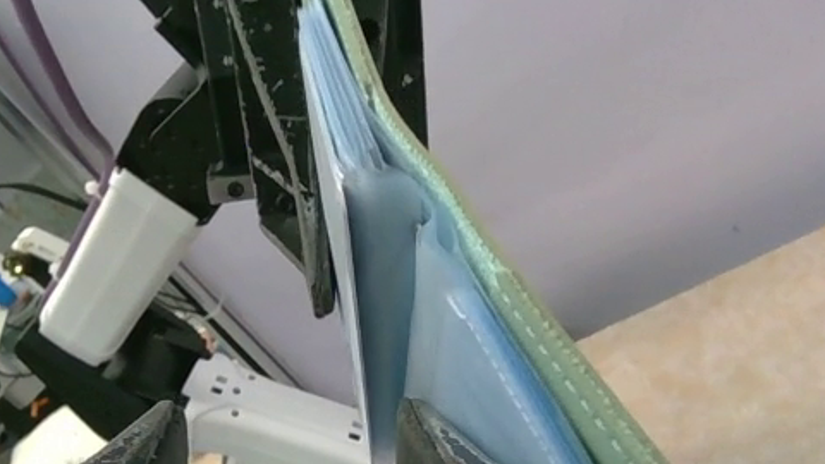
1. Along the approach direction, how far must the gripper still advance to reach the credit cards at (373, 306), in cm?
1.1 cm.
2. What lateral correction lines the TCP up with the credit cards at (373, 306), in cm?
1.6 cm to the right.
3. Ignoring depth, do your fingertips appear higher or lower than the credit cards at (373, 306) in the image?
Lower.
